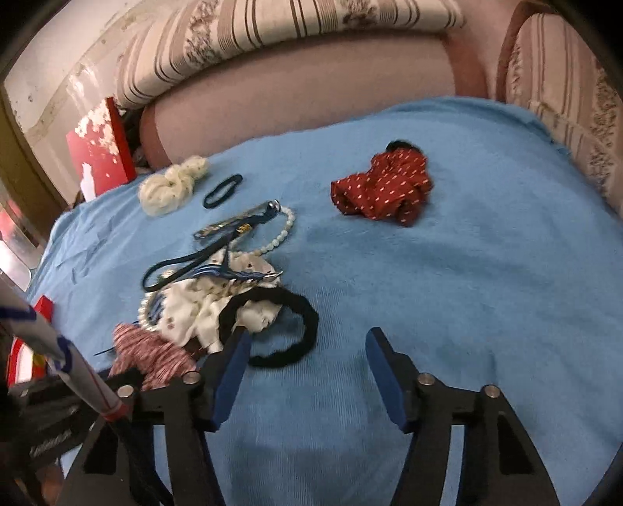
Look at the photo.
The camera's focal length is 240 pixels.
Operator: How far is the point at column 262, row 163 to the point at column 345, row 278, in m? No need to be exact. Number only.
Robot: 0.22
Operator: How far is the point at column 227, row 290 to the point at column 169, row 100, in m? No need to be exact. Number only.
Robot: 0.49
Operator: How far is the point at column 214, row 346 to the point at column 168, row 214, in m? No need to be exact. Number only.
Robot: 0.23
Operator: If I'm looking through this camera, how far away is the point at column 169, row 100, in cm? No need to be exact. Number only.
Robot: 35
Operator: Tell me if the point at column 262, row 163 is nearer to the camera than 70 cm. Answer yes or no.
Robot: Yes
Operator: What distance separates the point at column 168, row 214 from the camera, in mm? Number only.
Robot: 285
